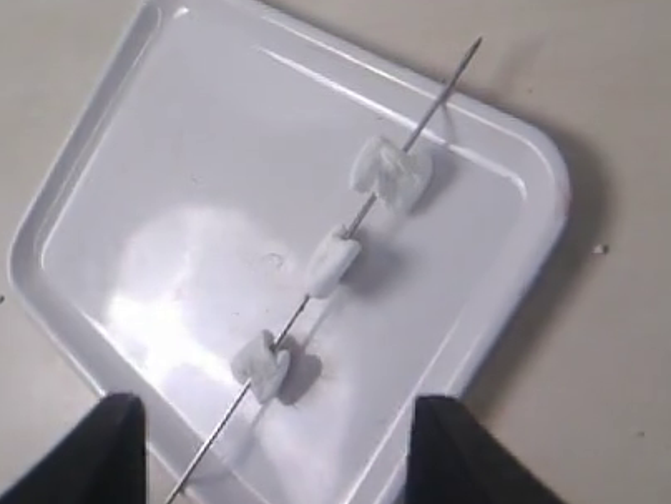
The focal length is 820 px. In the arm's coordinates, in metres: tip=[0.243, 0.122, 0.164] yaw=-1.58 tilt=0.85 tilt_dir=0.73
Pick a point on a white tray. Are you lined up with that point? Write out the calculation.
White tray: at (195, 187)
Going straight down, the gripper lands at: (611, 446)
Gap right in the image ≈ -0.181 m
Gap up in the image ≈ 0.114 m
Image right, in the arm's axes = (cos(yaw), sin(yaw)) = (cos(-1.58), sin(-1.58)) = (-0.009, -1.000)
Image up, in the arm's axes = (-sin(yaw), cos(yaw)) = (1.000, -0.009)
Move = gap right × image right + gap up × image up = -0.181 × (-0.009, -1.000) + 0.114 × (1.000, -0.009) = (0.116, 0.180) m
Goal = tip + move = (0.243, 0.122) + (0.116, 0.180) = (0.359, 0.302) m
Length of the move = √(0.116² + 0.180²) = 0.214 m
Lined up (within 0.02 m)? 0.214 ≥ 0.02, so no
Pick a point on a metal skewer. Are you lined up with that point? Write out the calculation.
Metal skewer: at (449, 85)
Going straight down, the gripper lands at: (611, 446)
Gap right in the image ≈ -0.049 m
Gap up in the image ≈ 0.134 m
Image right, in the arm's axes = (cos(yaw), sin(yaw)) = (cos(-1.58), sin(-1.58)) = (-0.009, -1.000)
Image up, in the arm's axes = (-sin(yaw), cos(yaw)) = (1.000, -0.009)
Move = gap right × image right + gap up × image up = -0.049 × (-0.009, -1.000) + 0.134 × (1.000, -0.009) = (0.134, 0.048) m
Goal = tip + move = (0.243, 0.122) + (0.134, 0.048) = (0.377, 0.170) m
Length of the move = √(0.134² + 0.048²) = 0.142 m
Lined up (within 0.02 m)? 0.142 ≥ 0.02, so no
